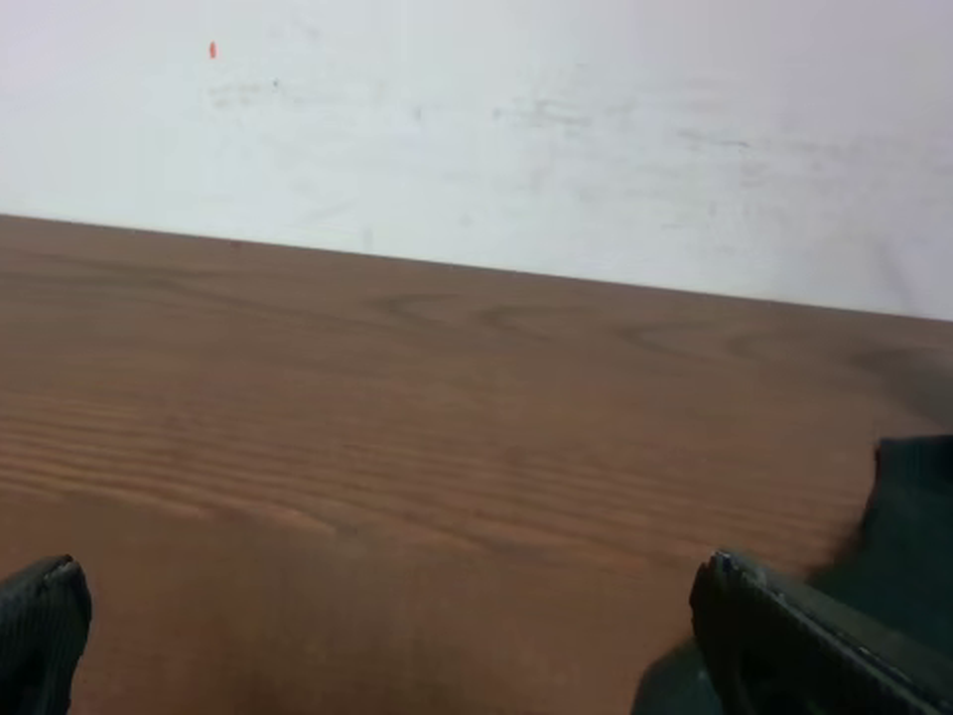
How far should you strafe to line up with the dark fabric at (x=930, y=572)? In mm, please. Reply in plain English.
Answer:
Best guess: 279 millimeters right.
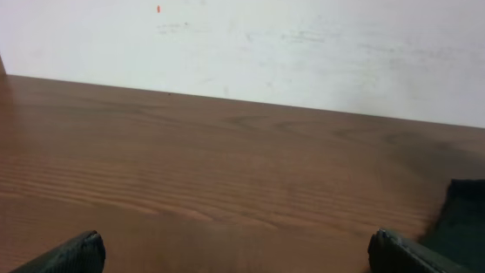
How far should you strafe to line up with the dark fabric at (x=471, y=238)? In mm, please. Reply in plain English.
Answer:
Best guess: 276 millimeters right.
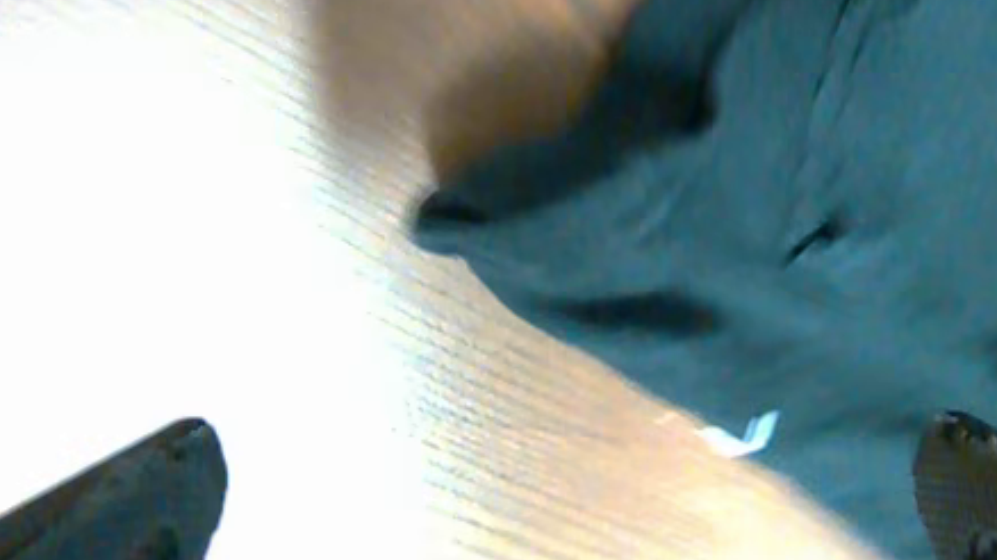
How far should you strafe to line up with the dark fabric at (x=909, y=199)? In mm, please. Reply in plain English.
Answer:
Best guess: 116 millimeters right.
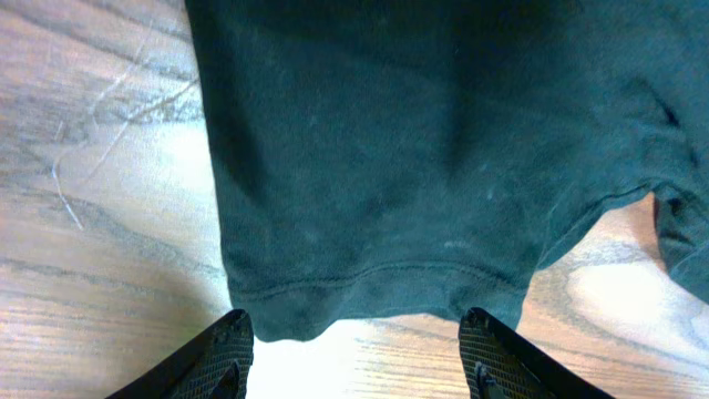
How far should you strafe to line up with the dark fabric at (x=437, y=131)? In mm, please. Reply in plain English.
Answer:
Best guess: 26 millimeters right.
